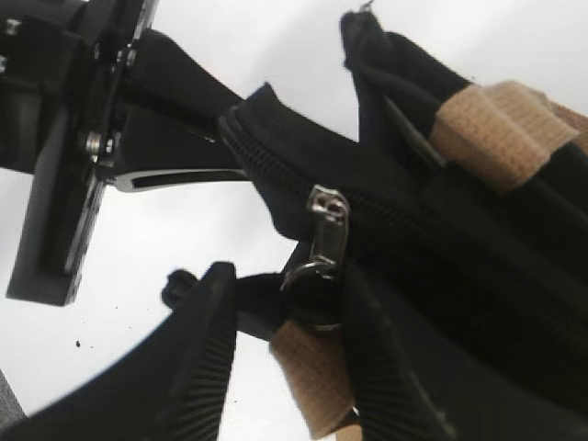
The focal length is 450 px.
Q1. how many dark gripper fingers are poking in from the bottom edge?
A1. there are two of them.

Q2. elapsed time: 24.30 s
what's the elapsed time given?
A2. the elapsed time is 24.30 s.

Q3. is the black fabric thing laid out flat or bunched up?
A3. it's bunched up.

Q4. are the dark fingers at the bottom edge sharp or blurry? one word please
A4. blurry

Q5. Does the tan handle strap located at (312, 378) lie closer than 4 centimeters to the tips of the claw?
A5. Yes

